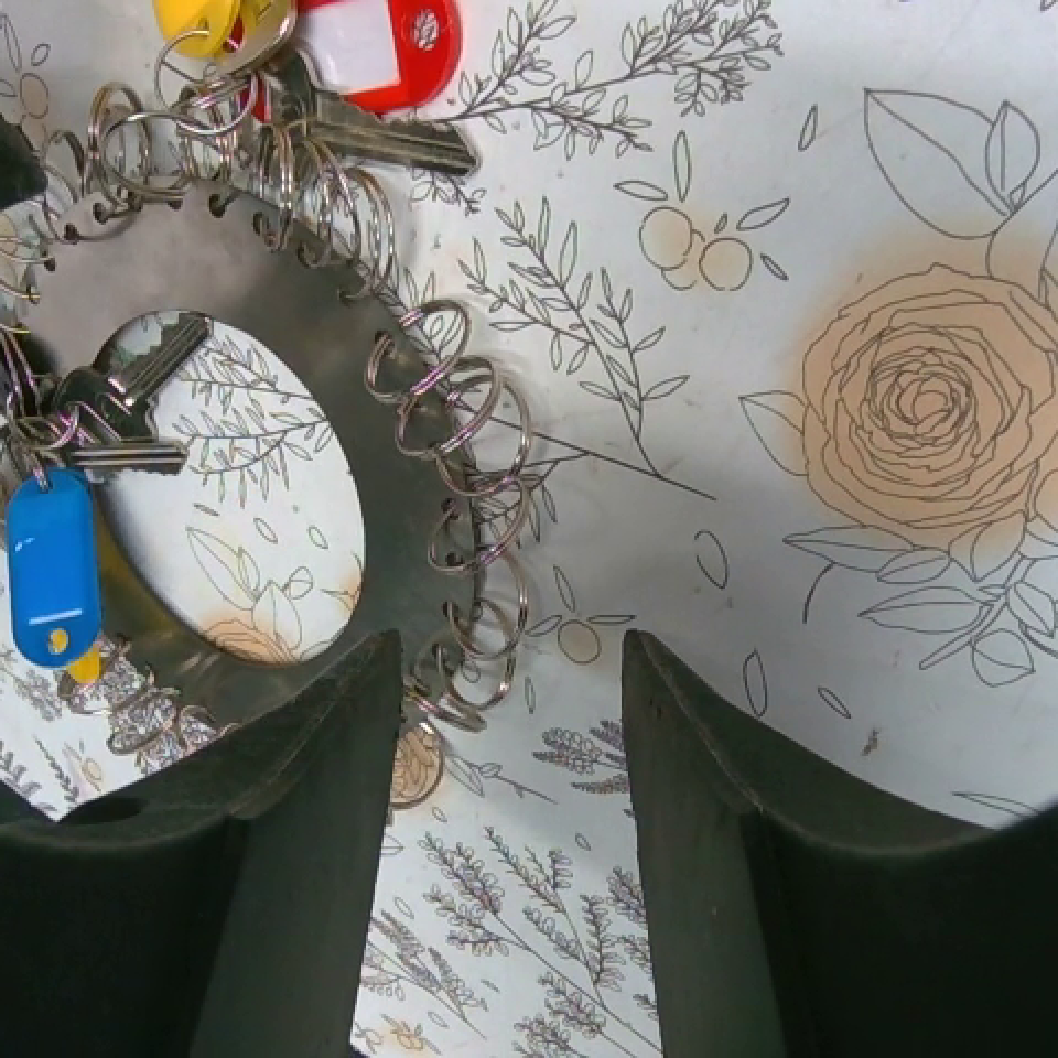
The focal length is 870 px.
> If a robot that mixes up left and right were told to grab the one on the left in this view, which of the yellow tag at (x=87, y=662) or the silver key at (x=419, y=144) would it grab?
the silver key
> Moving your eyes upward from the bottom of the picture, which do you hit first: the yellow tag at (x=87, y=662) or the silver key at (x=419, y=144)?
the yellow tag
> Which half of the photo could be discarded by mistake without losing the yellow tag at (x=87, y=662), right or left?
right
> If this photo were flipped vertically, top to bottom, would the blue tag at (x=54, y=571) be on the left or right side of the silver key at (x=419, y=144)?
left
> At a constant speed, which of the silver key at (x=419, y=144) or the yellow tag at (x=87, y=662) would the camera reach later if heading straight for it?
the yellow tag
